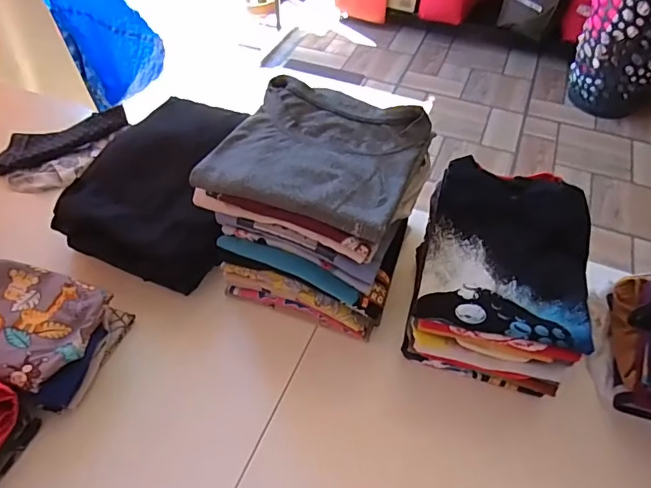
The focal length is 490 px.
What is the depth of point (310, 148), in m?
0.545
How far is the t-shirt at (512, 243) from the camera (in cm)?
55.0
